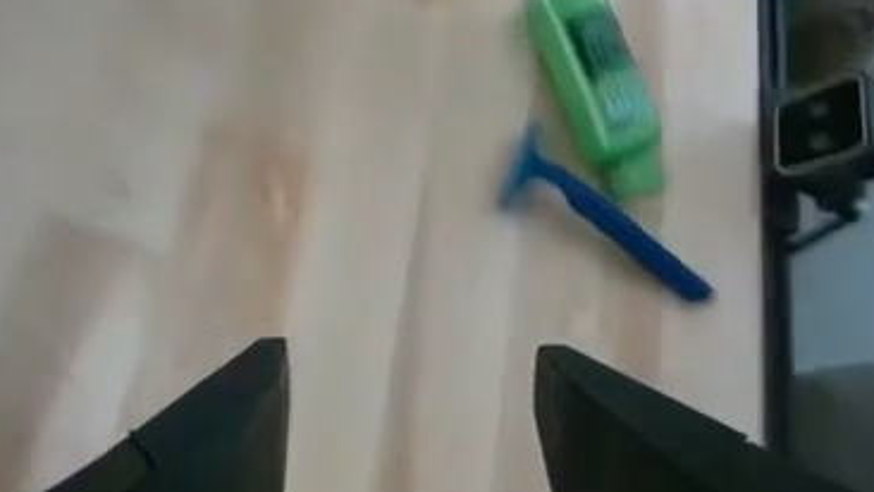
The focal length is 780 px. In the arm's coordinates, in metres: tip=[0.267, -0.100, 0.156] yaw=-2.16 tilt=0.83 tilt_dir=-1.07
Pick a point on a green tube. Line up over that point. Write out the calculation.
Green tube: pixel (595, 84)
Spot straight below the gripper: (156, 460)
Error right in the image ≈ 0.164 m
Error up in the image ≈ 0.156 m
Image right, in the arm's axes = (cos(yaw), sin(yaw)) = (cos(-2.16), sin(-2.16)) = (-0.556, -0.831)
Image up, in the arm's axes = (-sin(yaw), cos(yaw)) = (0.831, -0.556)
Move = error right * image right + error up * image up = 0.164 * (-0.556, -0.831) + 0.156 * (0.831, -0.556) = (0.038, -0.223) m
Target = tip + move = (0.267, -0.100) + (0.038, -0.223) = (0.305, -0.323) m
Length of the move = sqrt(0.038^2 + (-0.223)^2) = 0.226 m
Lined up already (within 0.02 m)? 0.226 >= 0.02, so no
